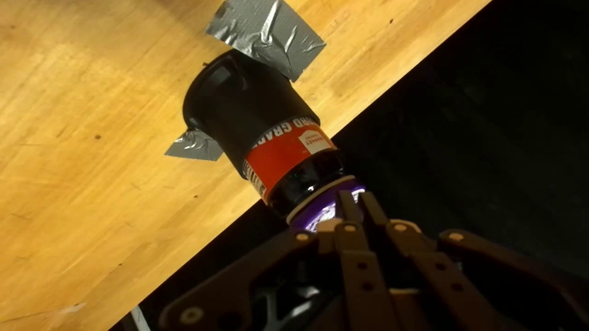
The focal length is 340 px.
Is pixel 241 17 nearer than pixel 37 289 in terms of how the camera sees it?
Yes

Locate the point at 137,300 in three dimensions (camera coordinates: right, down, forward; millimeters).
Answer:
(-282, 238, 599)

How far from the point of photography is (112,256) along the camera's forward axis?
40.8cm

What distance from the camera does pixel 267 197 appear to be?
0.814 feet

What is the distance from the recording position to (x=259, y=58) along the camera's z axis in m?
0.280

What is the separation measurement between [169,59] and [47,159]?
0.366 feet

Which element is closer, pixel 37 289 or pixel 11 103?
pixel 11 103

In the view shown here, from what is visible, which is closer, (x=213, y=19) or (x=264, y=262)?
(x=264, y=262)

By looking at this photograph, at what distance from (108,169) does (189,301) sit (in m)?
0.241

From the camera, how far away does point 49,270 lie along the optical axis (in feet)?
1.148

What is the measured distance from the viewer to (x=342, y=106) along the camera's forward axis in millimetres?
460

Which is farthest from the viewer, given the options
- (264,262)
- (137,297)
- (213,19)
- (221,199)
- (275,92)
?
(137,297)

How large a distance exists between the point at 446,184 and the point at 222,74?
2.186 ft

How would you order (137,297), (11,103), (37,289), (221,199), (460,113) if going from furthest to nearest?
(460,113)
(137,297)
(221,199)
(37,289)
(11,103)

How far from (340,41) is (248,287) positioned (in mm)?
300

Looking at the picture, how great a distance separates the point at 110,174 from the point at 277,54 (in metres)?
0.176

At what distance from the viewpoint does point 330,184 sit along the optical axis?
9.30 inches

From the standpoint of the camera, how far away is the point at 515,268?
9.7 cm

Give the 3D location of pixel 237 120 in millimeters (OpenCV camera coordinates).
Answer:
(-45, -36, 258)

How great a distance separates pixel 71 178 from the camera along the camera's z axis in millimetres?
266

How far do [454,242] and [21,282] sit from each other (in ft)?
1.340

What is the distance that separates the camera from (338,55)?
1.173 feet

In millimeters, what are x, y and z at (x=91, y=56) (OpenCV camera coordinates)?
(-122, -65, 200)
